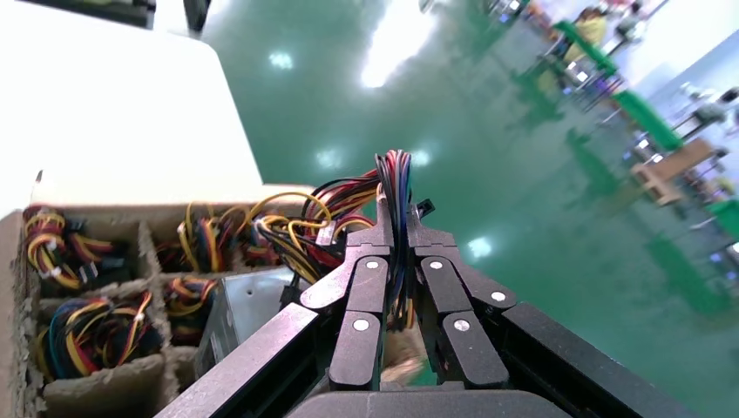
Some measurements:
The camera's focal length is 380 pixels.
point (7, 266) z-depth (cm) = 31.7
farther from viewpoint point (10, 309) vs point (359, 252) = point (10, 309)
farther from camera (point (115, 345) vs point (293, 337)) = point (115, 345)
point (267, 350) range from camera (cm) = 8.3
estimated depth of point (132, 241) (cm) = 41.6
point (359, 252) ↔ point (132, 241) distance (cm) = 39.2
line length point (115, 345) to point (293, 337) (cm) = 34.9
